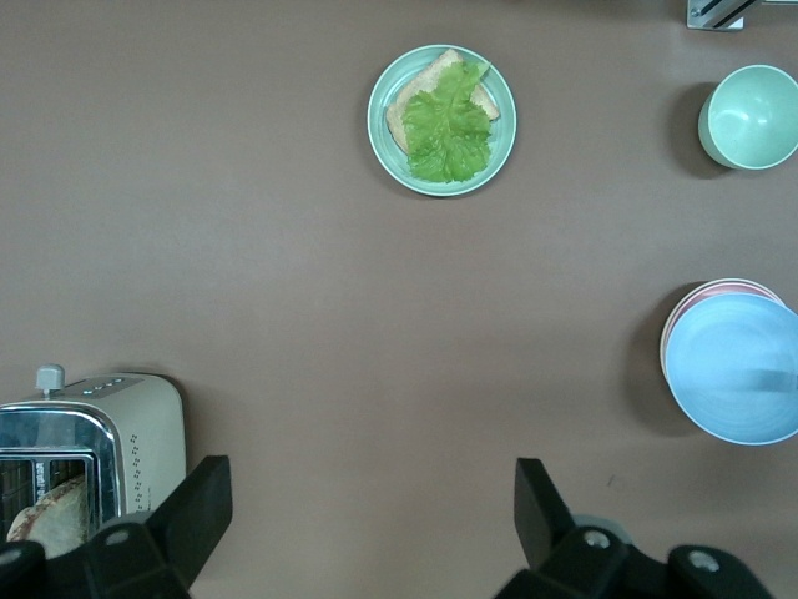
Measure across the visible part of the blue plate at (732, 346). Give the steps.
True size ≈ 20.4 cm
Opposite edges: (731, 293), (731, 441)
Size in the image = 441 − 293 = 148 px
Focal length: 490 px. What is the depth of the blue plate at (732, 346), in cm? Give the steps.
Depth = focal length × true size ÷ size in the image = 490 × 20.4 ÷ 148 = 67.5 cm
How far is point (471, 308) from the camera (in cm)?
67.4
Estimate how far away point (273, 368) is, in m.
0.66
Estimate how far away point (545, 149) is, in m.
0.67
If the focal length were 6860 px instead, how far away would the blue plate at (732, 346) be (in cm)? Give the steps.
Depth = focal length × true size ÷ size in the image = 6860 × 20.4 ÷ 148 = 945.6 cm
